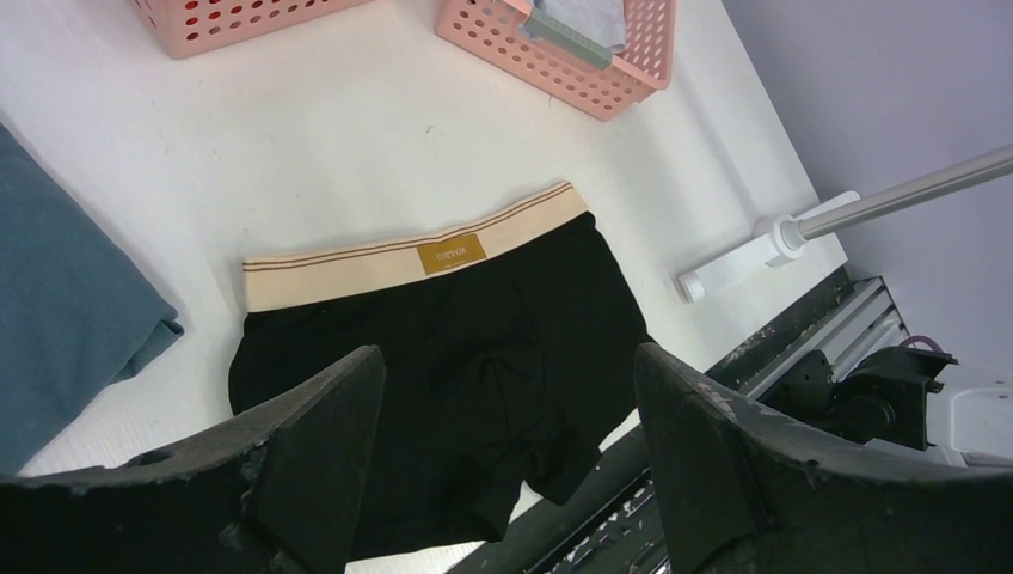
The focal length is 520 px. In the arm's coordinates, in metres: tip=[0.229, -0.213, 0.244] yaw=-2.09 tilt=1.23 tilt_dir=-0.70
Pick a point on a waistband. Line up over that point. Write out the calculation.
Waistband: at (293, 280)
Spot straight below the gripper: (357, 410)
Offset right in the image ≈ -0.049 m
Offset up in the image ≈ 0.084 m
Image right, in the arm's axes = (cos(yaw), sin(yaw)) = (cos(-2.09), sin(-2.09)) = (-0.496, -0.868)
Image up, in the arm's axes = (-sin(yaw), cos(yaw)) = (0.868, -0.496)
Move = offset right × image right + offset up × image up = -0.049 × (-0.496, -0.868) + 0.084 × (0.868, -0.496) = (0.097, 0.001) m
New position = tip + move = (0.229, -0.213) + (0.097, 0.001) = (0.326, -0.212) m
Length of the move = √(0.097² + 0.001²) = 0.097 m
Lined up before moving (within 0.02 m)? 0.097 ≥ 0.02, so no
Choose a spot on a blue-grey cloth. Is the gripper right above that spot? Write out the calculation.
Blue-grey cloth: at (90, 323)
Spot straight below the gripper: (357, 410)
Offset right in the image ≈ -0.146 m
Offset up in the image ≈ 0.038 m
Image right, in the arm's axes = (cos(yaw), sin(yaw)) = (cos(-2.09), sin(-2.09)) = (-0.496, -0.868)
Image up, in the arm's axes = (-sin(yaw), cos(yaw)) = (0.868, -0.496)
Move = offset right × image right + offset up × image up = -0.146 × (-0.496, -0.868) + 0.038 × (0.868, -0.496) = (0.105, 0.108) m
New position = tip + move = (0.229, -0.213) + (0.105, 0.108) = (0.334, -0.105) m
Length of the move = √(0.105² + 0.108²) = 0.151 m
Lined up (within 0.02 m)? 0.151 ≥ 0.02, so no
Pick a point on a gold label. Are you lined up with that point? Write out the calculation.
Gold label: at (455, 251)
Spot straight below the gripper: (357, 410)
Offset right in the image ≈ 0.067 m
Offset up in the image ≈ 0.123 m
Image right, in the arm's axes = (cos(yaw), sin(yaw)) = (cos(-2.09), sin(-2.09)) = (-0.496, -0.868)
Image up, in the arm's axes = (-sin(yaw), cos(yaw)) = (0.868, -0.496)
Move = offset right × image right + offset up × image up = 0.067 × (-0.496, -0.868) + 0.123 × (0.868, -0.496) = (0.074, -0.119) m
New position = tip + move = (0.229, -0.213) + (0.074, -0.119) = (0.303, -0.332) m
Length of the move = √(0.074² + (-0.119)²) = 0.140 m
Lined up (within 0.02 m)? 0.140 ≥ 0.02, so no
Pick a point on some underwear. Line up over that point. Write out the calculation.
Underwear: at (490, 301)
Spot straight below the gripper: (357, 410)
Offset right in the image ≈ 0.096 m
Offset up in the image ≈ 0.086 m
Image right, in the arm's axes = (cos(yaw), sin(yaw)) = (cos(-2.09), sin(-2.09)) = (-0.496, -0.868)
Image up, in the arm's axes = (-sin(yaw), cos(yaw)) = (0.868, -0.496)
Move = offset right × image right + offset up × image up = 0.096 × (-0.496, -0.868) + 0.086 × (0.868, -0.496) = (0.027, -0.126) m
New position = tip + move = (0.229, -0.213) + (0.027, -0.126) = (0.256, -0.339) m
Length of the move = √(0.027² + (-0.126)²) = 0.129 m
Lined up before moving (within 0.02 m)? 0.129 ≥ 0.02, so no
